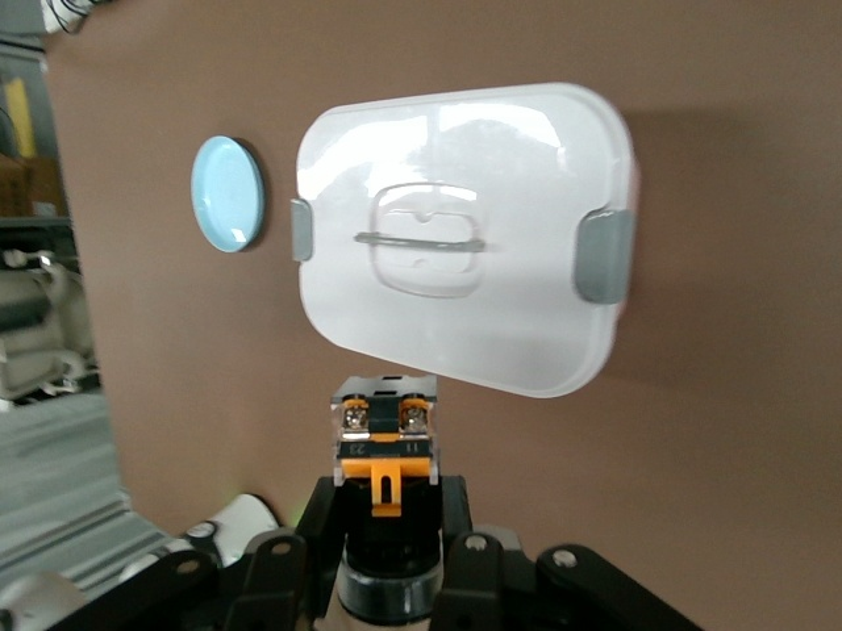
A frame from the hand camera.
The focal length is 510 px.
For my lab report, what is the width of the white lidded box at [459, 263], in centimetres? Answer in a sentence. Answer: The width of the white lidded box at [459, 263] is 24.2 cm.
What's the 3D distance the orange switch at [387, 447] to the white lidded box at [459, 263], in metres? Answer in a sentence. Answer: The orange switch at [387, 447] and the white lidded box at [459, 263] sit about 0.310 m from each other.
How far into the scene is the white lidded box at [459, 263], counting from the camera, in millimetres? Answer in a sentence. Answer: Measured from the camera, the white lidded box at [459, 263] is 436 mm away.
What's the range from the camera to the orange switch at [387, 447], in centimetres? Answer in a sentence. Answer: Measured from the camera, the orange switch at [387, 447] is 14.0 cm away.
